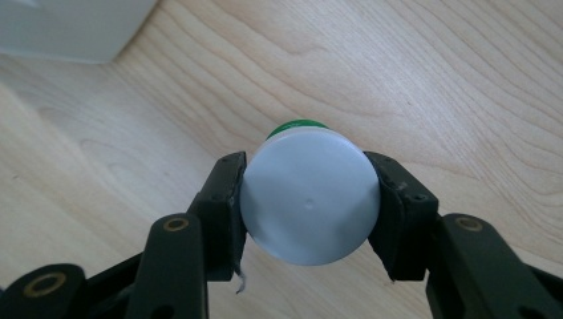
So how far away from us is the surface at <221, 197> in this picture in millimetres? Answer in JSON. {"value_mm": 73}
Point to the white cap. Answer in JSON. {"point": [310, 194]}
